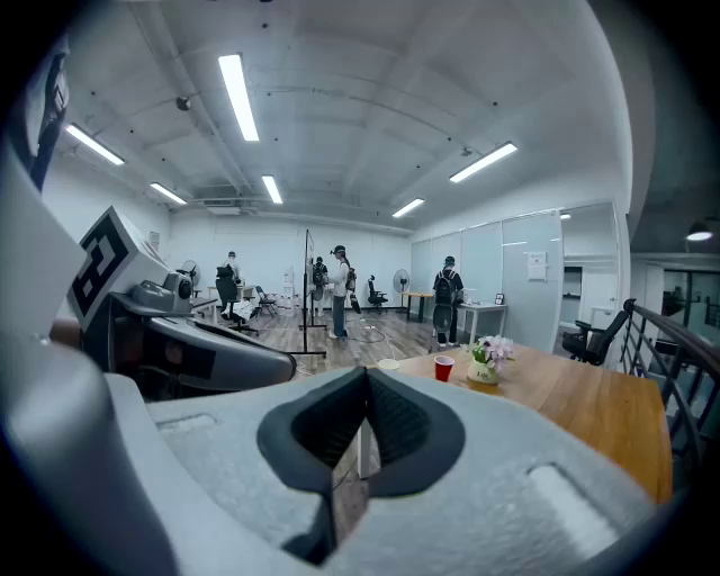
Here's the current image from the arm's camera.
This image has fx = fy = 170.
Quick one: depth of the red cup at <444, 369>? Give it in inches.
22
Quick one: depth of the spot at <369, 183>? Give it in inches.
172
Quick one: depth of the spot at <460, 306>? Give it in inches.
104
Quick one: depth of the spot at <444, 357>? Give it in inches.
24
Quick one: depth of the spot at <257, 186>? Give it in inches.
155
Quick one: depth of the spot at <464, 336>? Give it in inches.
126
